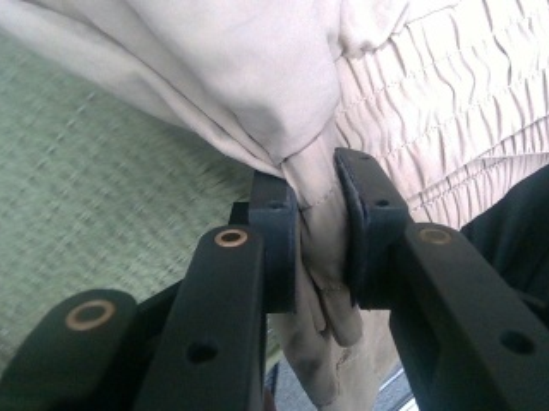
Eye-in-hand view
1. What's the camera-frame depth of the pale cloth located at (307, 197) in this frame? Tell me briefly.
9.4 centimetres, roughly.
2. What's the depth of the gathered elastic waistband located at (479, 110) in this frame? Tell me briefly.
15.4 centimetres, roughly.
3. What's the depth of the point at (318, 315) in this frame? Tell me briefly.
10.3 centimetres, roughly.
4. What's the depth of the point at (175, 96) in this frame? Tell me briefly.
9.8 centimetres, roughly.
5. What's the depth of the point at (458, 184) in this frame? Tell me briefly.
16.5 centimetres, roughly.
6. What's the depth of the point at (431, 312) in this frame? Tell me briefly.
6.4 centimetres, roughly.
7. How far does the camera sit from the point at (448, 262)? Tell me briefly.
Looks like 6.9 centimetres.
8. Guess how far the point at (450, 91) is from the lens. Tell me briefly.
Depth: 15.1 centimetres.
